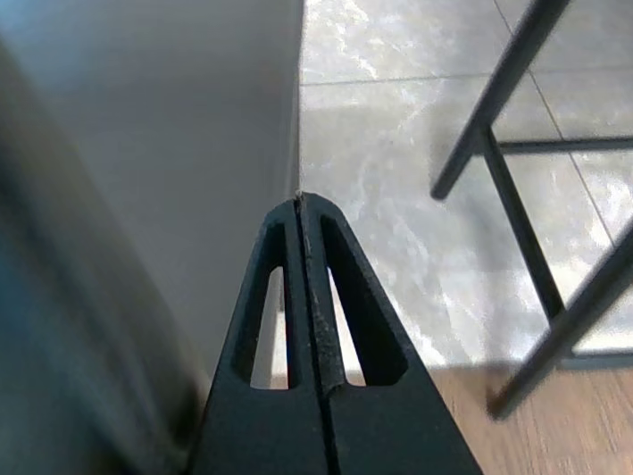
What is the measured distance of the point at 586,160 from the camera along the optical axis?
3.567ft

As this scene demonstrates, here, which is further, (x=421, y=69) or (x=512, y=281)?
(x=421, y=69)

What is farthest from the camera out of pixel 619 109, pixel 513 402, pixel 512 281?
pixel 619 109

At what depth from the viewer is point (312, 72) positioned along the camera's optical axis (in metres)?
1.203

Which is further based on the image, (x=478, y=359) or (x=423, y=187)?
(x=423, y=187)

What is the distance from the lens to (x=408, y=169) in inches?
41.81

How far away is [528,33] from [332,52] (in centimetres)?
59.9

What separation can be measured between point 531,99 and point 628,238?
698 mm

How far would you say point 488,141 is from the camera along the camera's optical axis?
850 mm

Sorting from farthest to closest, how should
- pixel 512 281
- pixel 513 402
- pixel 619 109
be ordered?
pixel 619 109, pixel 512 281, pixel 513 402

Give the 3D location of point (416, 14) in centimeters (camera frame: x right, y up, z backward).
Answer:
(22.2, 50.6, -133.9)

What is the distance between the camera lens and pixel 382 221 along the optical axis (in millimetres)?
989

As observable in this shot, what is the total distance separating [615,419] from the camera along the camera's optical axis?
81.5 centimetres

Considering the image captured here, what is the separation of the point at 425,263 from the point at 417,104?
37.3cm

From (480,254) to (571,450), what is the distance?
0.312 m

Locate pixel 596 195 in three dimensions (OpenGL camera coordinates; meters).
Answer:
(0.474, 0.072, -1.041)

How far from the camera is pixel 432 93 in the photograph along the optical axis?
118.1 cm

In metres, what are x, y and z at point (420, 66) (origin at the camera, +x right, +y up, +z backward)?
(0.213, 0.355, -1.228)

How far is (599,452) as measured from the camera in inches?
31.05

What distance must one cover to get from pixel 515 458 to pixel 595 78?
2.659ft

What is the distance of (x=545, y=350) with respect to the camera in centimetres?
68.2

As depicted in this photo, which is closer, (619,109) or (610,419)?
(610,419)

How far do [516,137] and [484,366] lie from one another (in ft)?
1.553
